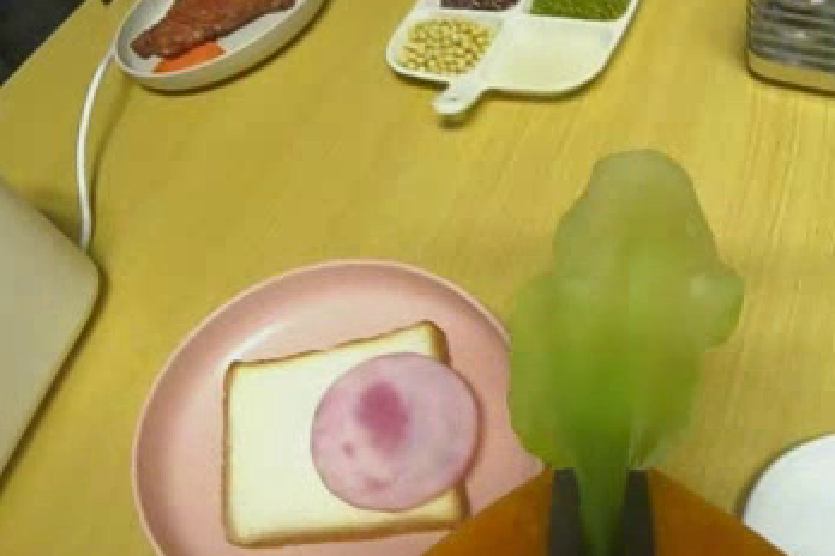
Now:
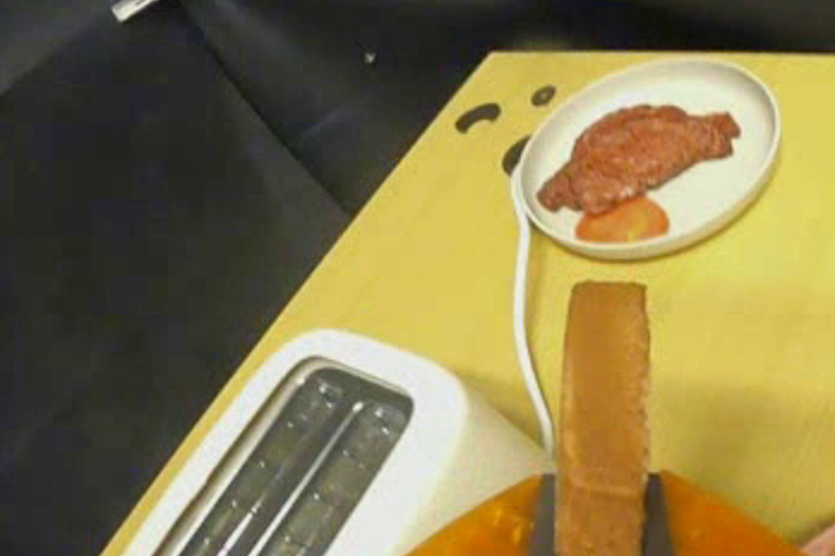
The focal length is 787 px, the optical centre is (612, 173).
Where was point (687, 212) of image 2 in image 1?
[237, 49]
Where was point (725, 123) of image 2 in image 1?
out of view
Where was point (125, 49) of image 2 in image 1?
out of view
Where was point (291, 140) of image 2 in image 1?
out of view
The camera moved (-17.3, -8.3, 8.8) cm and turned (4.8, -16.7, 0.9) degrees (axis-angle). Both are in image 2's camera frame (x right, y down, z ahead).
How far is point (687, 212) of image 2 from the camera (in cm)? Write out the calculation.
In image 1: (237, 49)
Lens distortion: too large to triangulate
Depth by eye ≈ 54.6 cm
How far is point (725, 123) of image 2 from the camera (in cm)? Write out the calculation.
In image 1: out of view, so can't triangulate
Depth by eye ≈ 59.1 cm
